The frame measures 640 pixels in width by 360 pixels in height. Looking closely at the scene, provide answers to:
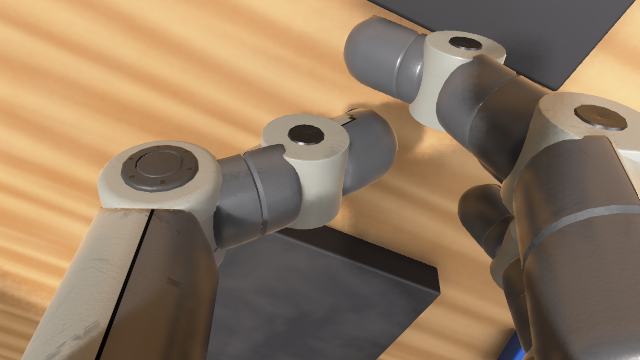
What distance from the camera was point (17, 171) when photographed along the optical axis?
24.2 cm

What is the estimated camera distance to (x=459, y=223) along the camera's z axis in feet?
0.757

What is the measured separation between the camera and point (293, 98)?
0.197 meters

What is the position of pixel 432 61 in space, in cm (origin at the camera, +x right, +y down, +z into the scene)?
(2.9, -3.1, 11.3)

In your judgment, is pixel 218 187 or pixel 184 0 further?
pixel 184 0

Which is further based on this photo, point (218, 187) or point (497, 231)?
point (497, 231)

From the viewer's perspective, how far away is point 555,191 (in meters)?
0.072

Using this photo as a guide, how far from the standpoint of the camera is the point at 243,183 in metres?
0.110

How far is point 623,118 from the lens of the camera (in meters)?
0.085

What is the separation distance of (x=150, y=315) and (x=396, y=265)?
7.11 inches

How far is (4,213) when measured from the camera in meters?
0.265

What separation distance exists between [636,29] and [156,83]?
0.198 m

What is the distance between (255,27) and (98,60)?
0.075m

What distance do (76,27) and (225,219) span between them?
13.6 cm

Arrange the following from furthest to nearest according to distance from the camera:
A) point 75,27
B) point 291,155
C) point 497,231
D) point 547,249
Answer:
point 75,27 → point 497,231 → point 291,155 → point 547,249

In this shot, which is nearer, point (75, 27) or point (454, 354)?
point (75, 27)

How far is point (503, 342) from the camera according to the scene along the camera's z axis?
28.9 centimetres

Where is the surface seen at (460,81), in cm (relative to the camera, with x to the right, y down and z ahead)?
(3.4, -2.4, 10.6)

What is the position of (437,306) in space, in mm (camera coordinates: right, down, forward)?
(74, 80, 274)

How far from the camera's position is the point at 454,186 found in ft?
0.711

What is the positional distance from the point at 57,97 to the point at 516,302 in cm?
21.7

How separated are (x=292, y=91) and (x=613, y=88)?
13.4 centimetres

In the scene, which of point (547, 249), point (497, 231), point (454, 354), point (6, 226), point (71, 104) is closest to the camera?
point (547, 249)
